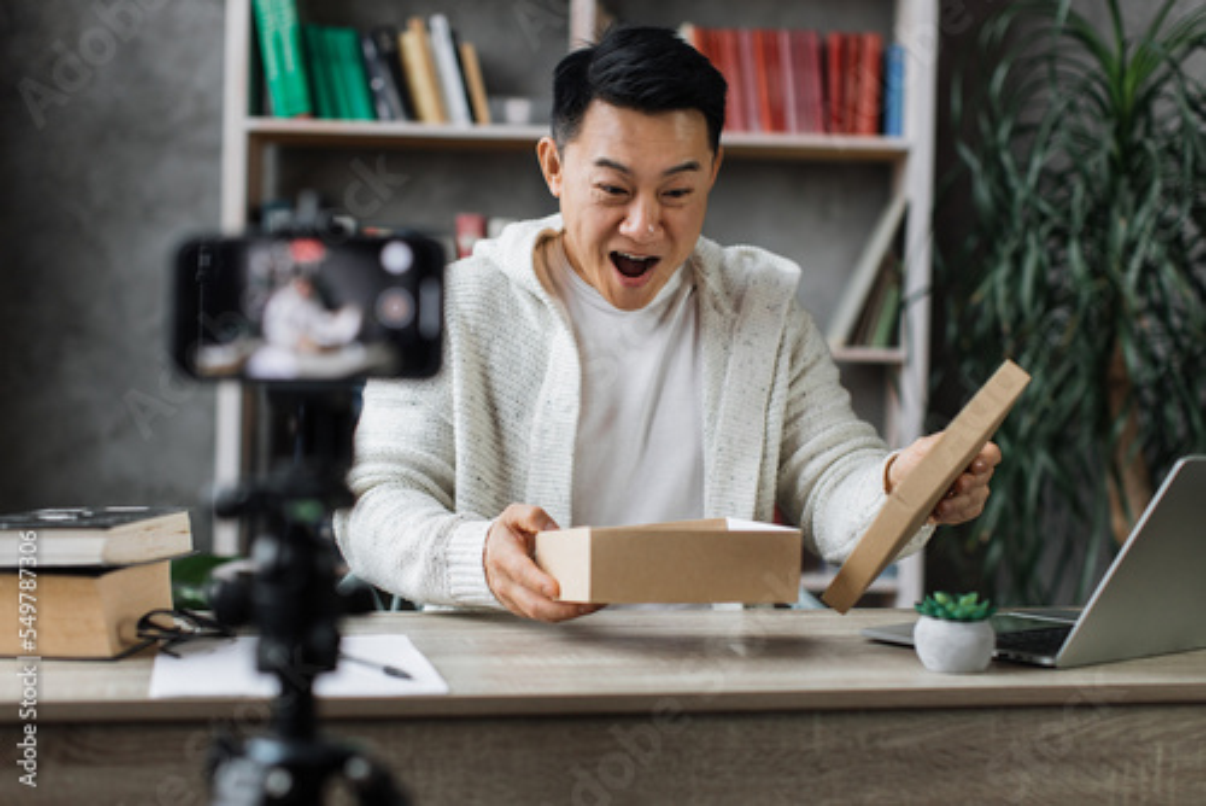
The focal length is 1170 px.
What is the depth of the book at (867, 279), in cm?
288.7
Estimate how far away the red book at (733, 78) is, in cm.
283.2
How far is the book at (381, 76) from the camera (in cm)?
272.9
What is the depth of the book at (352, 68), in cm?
273.2
